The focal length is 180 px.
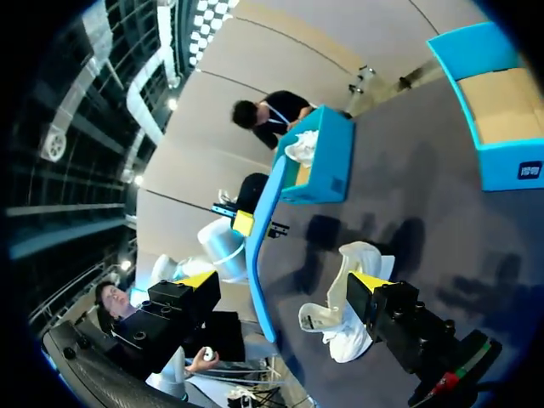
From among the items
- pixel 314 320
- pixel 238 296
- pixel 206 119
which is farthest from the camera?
pixel 238 296

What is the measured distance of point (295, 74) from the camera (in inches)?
64.98

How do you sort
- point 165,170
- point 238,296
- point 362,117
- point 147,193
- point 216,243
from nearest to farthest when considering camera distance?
1. point 216,243
2. point 362,117
3. point 147,193
4. point 165,170
5. point 238,296

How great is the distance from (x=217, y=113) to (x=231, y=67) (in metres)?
0.579

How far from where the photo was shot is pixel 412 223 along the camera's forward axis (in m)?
0.307

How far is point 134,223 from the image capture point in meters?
4.394

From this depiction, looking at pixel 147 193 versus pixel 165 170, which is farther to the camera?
pixel 165 170

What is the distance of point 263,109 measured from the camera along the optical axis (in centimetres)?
117.9

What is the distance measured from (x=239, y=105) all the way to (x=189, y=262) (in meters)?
1.069

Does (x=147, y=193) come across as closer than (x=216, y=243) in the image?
No

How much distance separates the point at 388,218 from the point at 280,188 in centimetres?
31.5

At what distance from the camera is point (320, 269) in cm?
54.1

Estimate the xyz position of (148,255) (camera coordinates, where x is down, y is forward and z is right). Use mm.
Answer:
(541, 1592, -1581)

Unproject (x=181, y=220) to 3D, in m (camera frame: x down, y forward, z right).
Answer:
(0.115, 1.566, -1.018)

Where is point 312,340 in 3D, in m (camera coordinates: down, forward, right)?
(0.411, 0.445, 0.088)

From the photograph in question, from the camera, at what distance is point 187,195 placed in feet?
5.045

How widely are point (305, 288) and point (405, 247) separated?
14.80 inches

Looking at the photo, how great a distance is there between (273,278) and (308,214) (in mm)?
364

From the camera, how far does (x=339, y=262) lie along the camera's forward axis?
0.475m

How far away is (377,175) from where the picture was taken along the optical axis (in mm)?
431

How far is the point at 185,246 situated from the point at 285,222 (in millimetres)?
1385

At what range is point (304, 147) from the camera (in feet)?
2.085

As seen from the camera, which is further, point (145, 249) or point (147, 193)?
point (145, 249)
